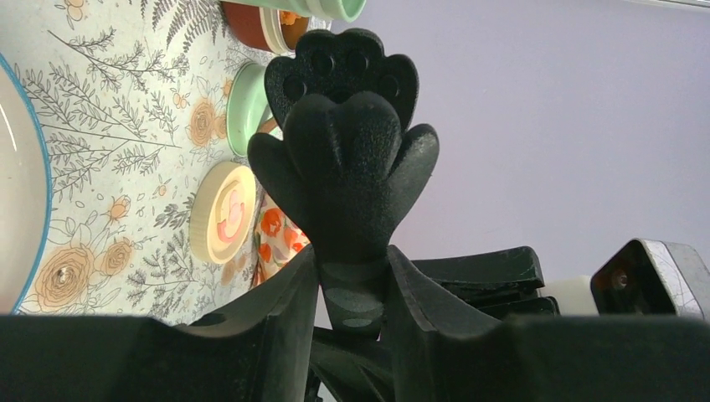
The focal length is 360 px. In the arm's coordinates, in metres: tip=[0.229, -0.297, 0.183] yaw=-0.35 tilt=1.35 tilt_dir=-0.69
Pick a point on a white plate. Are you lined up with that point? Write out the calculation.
White plate: at (25, 186)
Spot straight below the gripper: (2, 168)
Error right in the picture: about -0.003 m
Error up in the picture: about -0.011 m
Picture right, in the arm's axes = (cos(yaw), sin(yaw)) = (cos(-0.35), sin(-0.35)) = (0.939, -0.343)
Picture up, in the arm's axes = (-sin(yaw), cos(yaw)) = (0.343, 0.939)
Move = error right * picture right + error up * picture up = -0.003 * (0.939, -0.343) + (-0.011) * (0.343, 0.939) = (-0.007, -0.009) m
Goal = tip + move = (0.229, -0.297) + (-0.007, -0.009) = (0.222, -0.306) m
Length of the move = sqrt((-0.007)^2 + (-0.009)^2) = 0.011 m
Lined up (within 0.02 m)? 0.011 < 0.02, so yes
